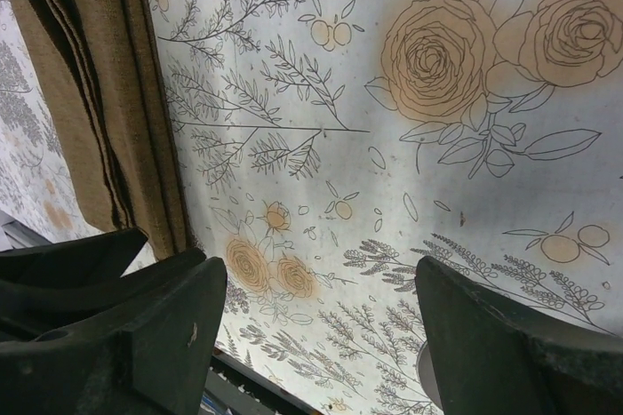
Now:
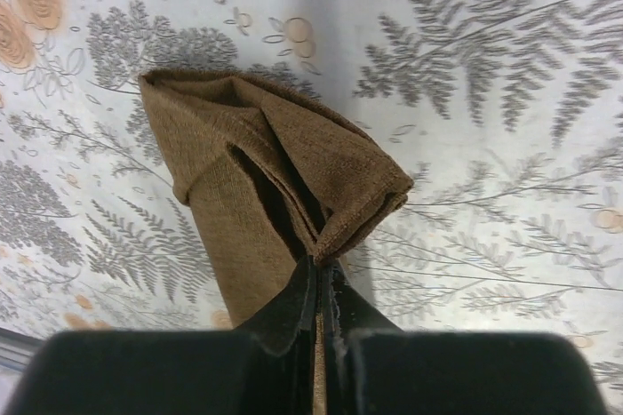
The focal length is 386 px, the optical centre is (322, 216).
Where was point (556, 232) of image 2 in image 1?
[291, 57]
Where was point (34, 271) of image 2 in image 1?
[23, 154]
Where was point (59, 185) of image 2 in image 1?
[20, 58]
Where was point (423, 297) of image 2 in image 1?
[224, 156]
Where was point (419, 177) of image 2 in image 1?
[193, 6]
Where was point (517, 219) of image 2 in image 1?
[262, 45]
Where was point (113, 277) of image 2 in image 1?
[59, 155]
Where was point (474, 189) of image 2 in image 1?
[227, 13]
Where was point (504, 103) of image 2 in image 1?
out of view
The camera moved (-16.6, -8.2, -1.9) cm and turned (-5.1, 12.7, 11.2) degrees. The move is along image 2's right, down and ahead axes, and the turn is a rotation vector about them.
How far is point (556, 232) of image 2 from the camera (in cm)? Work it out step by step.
In image 1: (291, 57)
Lens distortion: small
Without the rotation = (291, 57) rotated by (5.1, -12.7, -11.2) degrees = (161, 24)
Disparity in x = 161 - 556 = -395 px
Pixels from centre = 161 - 322 = -161 px
Depth = (focal length · move right - pixels from centre · move ahead) / disparity = (386 · (-16.6) - (-161) · (-1.9)) / (-395) = (-6407.6 - 305.9) / (-395) = -6713.5 / (-395) = 17.0 cm
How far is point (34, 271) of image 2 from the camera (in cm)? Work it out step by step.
In image 1: (23, 154)
Lens distortion: small
Without the rotation = (23, 154) rotated by (5.1, -12.7, -11.2) degrees = (-164, 184)
Disparity in x = -164 - 34 = -198 px
Pixels from centre = -164 - 322 = -486 px
Depth = (focal length · move right - pixels from centre · move ahead) / disparity = (386 · (-16.6) - (-486) · (-1.9)) / (-198) = (-6407.6 - 923.4) / (-198) = -7331 / (-198) = 37.0 cm
